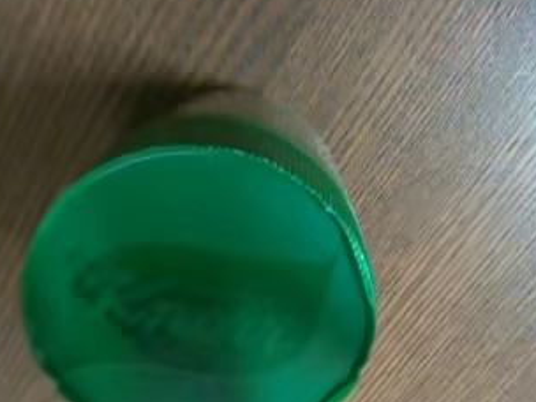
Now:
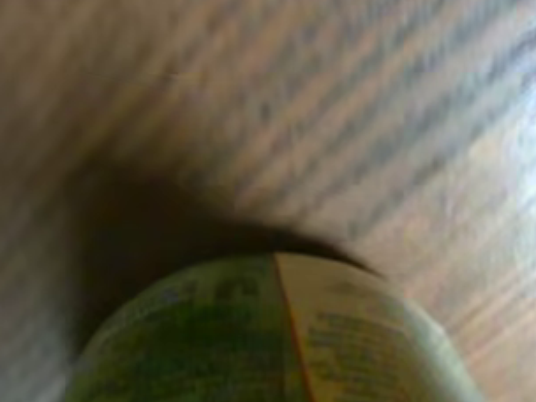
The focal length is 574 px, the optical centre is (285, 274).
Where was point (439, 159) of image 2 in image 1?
[279, 56]
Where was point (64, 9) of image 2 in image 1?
[89, 17]
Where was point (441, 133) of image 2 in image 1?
[275, 42]
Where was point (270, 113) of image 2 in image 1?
[190, 49]
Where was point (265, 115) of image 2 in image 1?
[187, 50]
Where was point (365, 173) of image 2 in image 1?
[244, 71]
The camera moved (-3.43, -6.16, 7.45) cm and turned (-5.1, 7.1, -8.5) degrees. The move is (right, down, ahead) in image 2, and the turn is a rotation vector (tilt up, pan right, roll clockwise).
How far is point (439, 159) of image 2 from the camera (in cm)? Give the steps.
In image 1: (279, 56)
Lens distortion: small
Without the rotation = (279, 56) rotated by (5.1, -7.1, 8.5) degrees = (244, -10)
Disparity in x = 244 - 439 = -195 px
Pixels from centre = 244 - 285 = -41 px
Depth = (focal length · move right - pixels from centre · move ahead) / disparity = (574 · (-3.43) - (-41) · 7.45) / (-195) = (-1968.82 - (-305.45)) / (-195) = -1663.37 / (-195) = 8.5 cm
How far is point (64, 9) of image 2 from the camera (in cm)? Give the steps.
In image 1: (89, 17)
Lens distortion: small
Without the rotation = (89, 17) rotated by (5.1, -7.1, 8.5) degrees = (43, -97)
Disparity in y = -97 - 9 = -106 px
Pixels from centre = -97 - 274 = -371 px
Depth = (focal length · move down - pixels from centre · move ahead) / disparity = (574 · (-6.16) - (-371) · 7.45) / (-106) = (-3535.84 - (-2763.95)) / (-106) = -771.89 / (-106) = 7.3 cm
